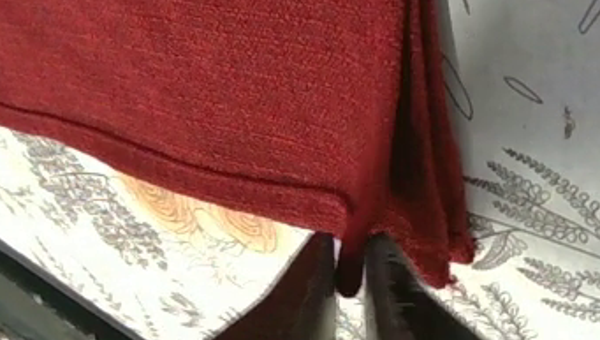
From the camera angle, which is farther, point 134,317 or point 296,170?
point 134,317

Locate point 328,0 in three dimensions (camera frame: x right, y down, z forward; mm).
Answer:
(5, -31, 139)

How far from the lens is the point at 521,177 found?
135 millimetres

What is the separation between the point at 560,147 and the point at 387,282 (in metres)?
0.040

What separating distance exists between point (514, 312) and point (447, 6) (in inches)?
2.72

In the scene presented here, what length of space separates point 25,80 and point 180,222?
0.067 meters

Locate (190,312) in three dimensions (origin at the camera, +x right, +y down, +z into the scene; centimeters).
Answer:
(-3.9, 5.2, 28.3)

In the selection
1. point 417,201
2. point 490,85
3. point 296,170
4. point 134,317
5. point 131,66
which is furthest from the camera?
point 134,317

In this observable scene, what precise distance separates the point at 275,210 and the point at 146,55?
0.164 feet

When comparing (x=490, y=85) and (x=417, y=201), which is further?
(x=417, y=201)

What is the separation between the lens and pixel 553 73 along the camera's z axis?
118 millimetres

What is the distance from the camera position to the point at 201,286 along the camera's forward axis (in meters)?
0.262

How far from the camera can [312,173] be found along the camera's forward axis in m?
0.175

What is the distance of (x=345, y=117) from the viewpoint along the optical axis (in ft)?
0.511

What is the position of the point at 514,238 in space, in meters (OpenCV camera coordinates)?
(0.042, 0.013, 0.145)

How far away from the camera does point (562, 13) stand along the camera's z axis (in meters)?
0.111

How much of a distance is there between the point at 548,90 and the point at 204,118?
0.094 m

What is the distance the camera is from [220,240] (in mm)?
231

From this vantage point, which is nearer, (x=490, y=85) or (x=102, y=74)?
(x=490, y=85)

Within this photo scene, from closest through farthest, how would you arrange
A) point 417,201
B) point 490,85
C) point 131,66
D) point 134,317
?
point 490,85, point 417,201, point 131,66, point 134,317

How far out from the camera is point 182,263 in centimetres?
26.2

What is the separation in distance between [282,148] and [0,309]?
365 mm

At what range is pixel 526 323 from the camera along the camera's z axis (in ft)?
0.516
